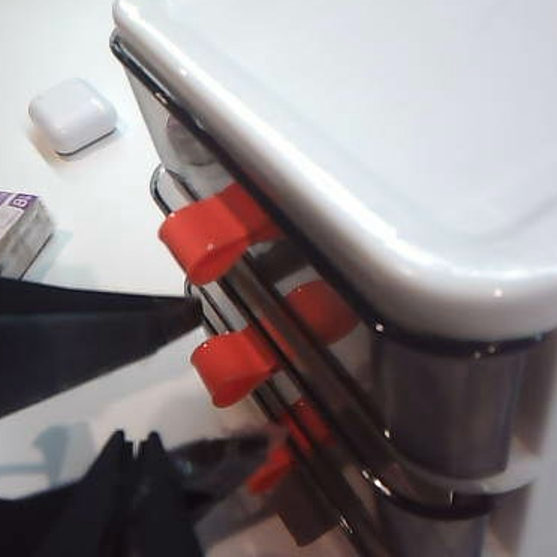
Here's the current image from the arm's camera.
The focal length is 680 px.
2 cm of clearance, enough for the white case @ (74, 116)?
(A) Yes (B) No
(B)
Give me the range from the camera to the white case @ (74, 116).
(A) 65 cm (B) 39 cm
(B)
